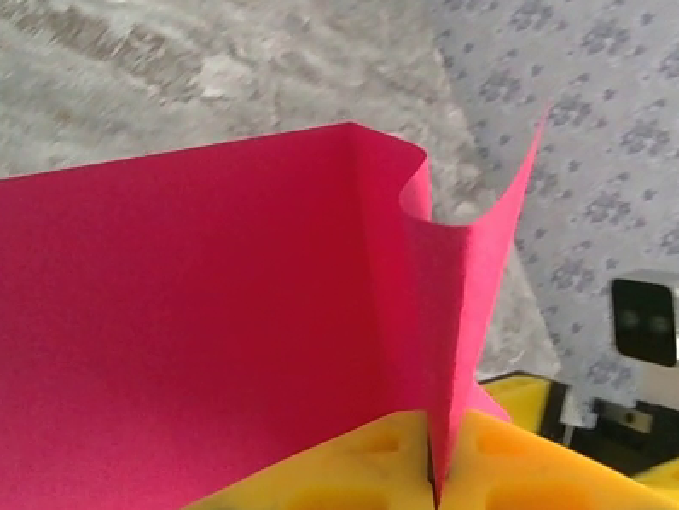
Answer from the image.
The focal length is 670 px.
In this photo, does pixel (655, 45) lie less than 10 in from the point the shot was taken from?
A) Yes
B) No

B) No

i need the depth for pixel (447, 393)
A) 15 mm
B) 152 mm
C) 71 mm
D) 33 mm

C) 71 mm

